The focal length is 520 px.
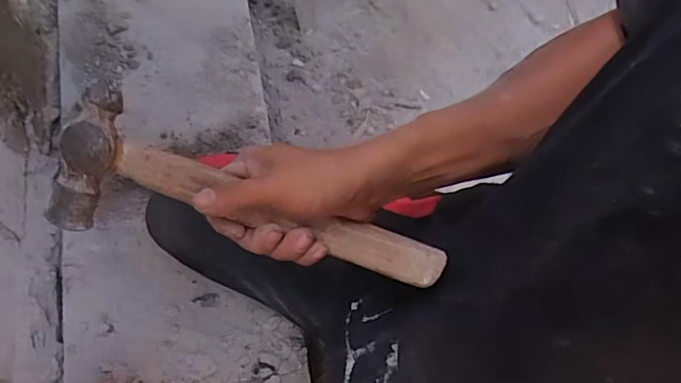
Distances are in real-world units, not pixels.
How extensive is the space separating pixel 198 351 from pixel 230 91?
1.267 feet

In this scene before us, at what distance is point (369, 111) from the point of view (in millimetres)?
947

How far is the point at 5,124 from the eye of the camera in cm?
59.0

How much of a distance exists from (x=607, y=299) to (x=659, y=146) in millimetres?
70

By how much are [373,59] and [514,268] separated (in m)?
0.723

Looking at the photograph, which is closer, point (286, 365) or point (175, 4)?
point (286, 365)

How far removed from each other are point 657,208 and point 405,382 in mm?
295

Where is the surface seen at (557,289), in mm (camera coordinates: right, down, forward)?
(112, 54, 297)

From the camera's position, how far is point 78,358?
0.564 m

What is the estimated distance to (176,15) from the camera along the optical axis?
813mm

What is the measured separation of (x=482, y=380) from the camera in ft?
1.161

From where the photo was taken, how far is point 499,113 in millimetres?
405

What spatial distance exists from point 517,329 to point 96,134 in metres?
0.300

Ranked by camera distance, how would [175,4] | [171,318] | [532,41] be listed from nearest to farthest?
[171,318]
[175,4]
[532,41]

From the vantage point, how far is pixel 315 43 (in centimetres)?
101.1

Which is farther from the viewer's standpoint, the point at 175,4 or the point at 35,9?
the point at 175,4

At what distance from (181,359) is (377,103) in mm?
567

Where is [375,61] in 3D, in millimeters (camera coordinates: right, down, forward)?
(53, -235, 1007)

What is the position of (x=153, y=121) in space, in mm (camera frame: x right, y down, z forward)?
(-274, -102, 724)

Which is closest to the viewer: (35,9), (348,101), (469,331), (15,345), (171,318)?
(469,331)

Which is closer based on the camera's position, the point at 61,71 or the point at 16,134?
the point at 16,134

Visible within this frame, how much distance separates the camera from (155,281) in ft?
2.073

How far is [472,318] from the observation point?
393 millimetres
